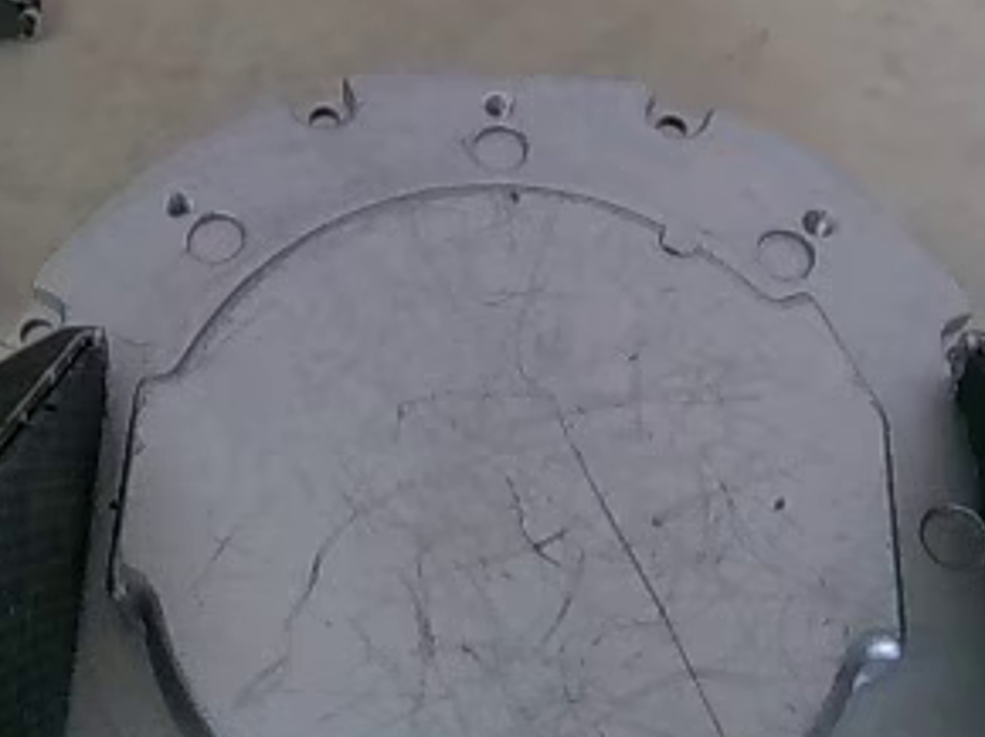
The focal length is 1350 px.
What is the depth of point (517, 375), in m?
0.101
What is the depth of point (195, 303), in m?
0.107
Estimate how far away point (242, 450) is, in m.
0.099
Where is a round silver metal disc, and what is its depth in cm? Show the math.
Location: (538, 650)
Endpoints: (110, 536), (979, 536)
Size in the image = 979 - 110 = 869 px
Real size ≈ 6.2 cm
Depth = focal length × real size / size in the image = 1350 × 6.2 / 869 = 9.6 cm
